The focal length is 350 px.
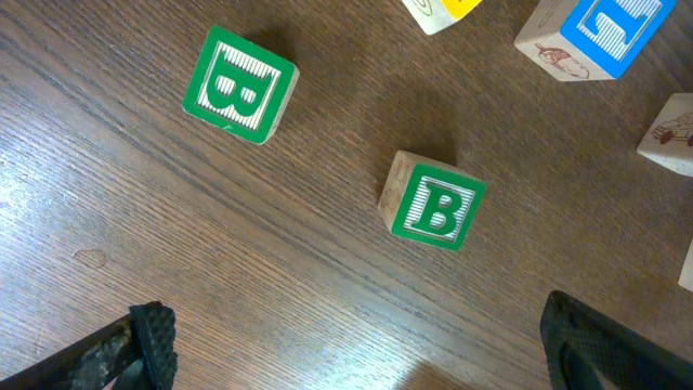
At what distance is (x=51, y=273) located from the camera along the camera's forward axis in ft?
0.531

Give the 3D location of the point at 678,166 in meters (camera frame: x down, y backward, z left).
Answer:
(-0.014, -0.159, -0.152)

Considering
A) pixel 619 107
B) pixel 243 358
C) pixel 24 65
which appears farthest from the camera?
pixel 243 358

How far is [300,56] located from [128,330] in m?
0.114

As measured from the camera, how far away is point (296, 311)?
0.177 m

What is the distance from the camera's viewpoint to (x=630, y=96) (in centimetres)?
16.0

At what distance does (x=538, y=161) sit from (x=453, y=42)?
0.226ft

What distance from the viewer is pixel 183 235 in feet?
0.530

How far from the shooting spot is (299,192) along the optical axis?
0.525 ft

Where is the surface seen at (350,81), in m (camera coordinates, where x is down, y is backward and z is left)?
(-0.048, -0.149, -0.001)

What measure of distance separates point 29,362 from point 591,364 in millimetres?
237

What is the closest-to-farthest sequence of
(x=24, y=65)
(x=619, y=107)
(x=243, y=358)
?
(x=24, y=65)
(x=619, y=107)
(x=243, y=358)

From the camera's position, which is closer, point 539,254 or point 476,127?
point 476,127

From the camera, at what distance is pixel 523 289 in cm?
18.4

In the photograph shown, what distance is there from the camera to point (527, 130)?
160 mm

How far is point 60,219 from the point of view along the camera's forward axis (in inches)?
6.11

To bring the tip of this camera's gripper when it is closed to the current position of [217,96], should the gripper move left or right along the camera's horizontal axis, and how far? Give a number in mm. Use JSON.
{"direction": "left", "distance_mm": 43}

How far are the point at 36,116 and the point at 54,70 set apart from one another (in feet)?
0.068

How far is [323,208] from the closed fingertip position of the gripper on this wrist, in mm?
74

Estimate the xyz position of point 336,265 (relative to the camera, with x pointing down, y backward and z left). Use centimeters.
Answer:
(3.4, -17.2, 0.5)

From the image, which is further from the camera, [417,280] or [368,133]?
[417,280]

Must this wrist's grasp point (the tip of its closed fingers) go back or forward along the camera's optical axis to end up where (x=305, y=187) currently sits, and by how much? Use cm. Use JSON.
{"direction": "forward", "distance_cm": 6.5}

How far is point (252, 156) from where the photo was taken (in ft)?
0.506

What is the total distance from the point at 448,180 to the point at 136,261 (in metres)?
0.145

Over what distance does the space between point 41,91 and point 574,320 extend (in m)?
0.198

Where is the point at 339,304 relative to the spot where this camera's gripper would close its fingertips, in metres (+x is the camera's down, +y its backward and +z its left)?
(0.021, -0.083, 0.003)
